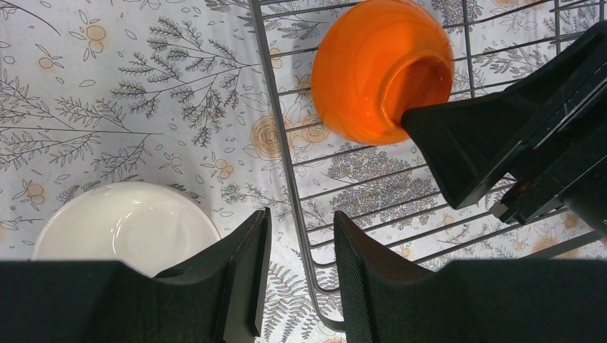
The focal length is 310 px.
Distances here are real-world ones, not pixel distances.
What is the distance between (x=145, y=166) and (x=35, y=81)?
0.321 ft

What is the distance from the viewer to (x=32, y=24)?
0.734 ft

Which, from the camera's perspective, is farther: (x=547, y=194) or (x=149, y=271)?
(x=149, y=271)

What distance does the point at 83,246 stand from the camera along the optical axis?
242 millimetres

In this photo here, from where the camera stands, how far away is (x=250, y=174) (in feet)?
0.909

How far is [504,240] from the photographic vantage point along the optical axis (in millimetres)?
360

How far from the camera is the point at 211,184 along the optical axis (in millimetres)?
270

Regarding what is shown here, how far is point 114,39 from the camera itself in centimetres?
23.7

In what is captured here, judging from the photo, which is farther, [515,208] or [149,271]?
[149,271]

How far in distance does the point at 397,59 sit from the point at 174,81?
6.92 inches

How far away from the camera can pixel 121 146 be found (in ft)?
0.815

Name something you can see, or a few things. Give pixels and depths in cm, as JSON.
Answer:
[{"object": "orange bowl", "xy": [373, 71], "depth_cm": 20.3}, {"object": "beige bowl", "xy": [125, 225], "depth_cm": 25.6}]

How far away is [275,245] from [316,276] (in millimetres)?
55

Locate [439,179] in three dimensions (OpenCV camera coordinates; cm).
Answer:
(8.0, 0.3, 18.2)

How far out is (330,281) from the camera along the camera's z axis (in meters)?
0.311

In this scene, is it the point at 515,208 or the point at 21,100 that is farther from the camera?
the point at 21,100

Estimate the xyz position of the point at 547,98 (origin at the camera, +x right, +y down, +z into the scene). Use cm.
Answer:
(10.7, -3.4, 13.4)

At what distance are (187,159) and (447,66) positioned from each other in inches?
8.41
